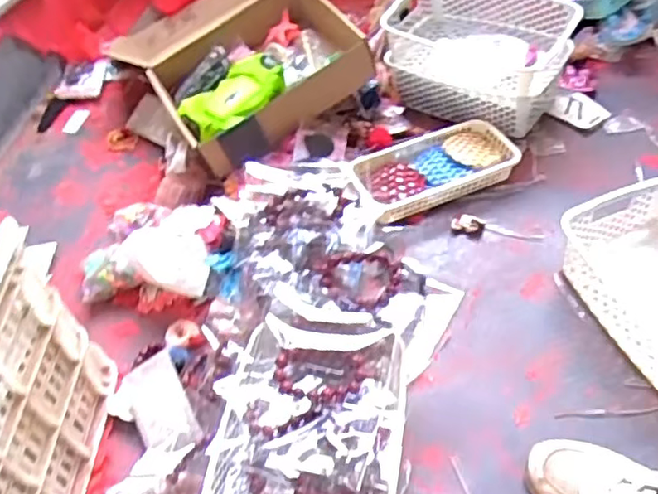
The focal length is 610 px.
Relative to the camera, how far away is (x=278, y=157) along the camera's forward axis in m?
1.017

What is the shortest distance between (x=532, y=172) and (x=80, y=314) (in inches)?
29.85

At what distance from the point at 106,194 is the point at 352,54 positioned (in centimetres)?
50.0

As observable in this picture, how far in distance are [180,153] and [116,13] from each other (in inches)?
26.66

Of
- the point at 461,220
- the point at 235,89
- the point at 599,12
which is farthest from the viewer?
the point at 599,12

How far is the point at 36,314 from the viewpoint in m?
0.655

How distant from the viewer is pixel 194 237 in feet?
2.952

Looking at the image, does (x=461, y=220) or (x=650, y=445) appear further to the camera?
(x=461, y=220)

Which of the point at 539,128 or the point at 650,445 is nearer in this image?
the point at 650,445

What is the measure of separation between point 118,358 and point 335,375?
346mm

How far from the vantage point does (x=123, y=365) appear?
0.839 metres

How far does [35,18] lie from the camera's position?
1.262 m

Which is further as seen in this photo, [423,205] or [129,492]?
[423,205]

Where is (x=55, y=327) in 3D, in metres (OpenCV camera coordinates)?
(-0.311, 0.092, 0.692)

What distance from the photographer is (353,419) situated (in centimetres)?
64.5

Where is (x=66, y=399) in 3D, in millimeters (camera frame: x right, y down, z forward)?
(-311, 181, 719)

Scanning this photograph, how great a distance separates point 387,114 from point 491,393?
0.565 m

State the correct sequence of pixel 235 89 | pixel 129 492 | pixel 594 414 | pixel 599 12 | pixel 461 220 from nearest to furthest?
pixel 129 492, pixel 594 414, pixel 461 220, pixel 235 89, pixel 599 12

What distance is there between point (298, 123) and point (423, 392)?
0.514m

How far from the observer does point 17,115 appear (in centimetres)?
123.5

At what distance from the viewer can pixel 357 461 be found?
0.626 metres

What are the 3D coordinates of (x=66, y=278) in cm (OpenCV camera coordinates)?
(-41.1, 4.9, 95.1)

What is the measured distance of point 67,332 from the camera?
2.363 feet
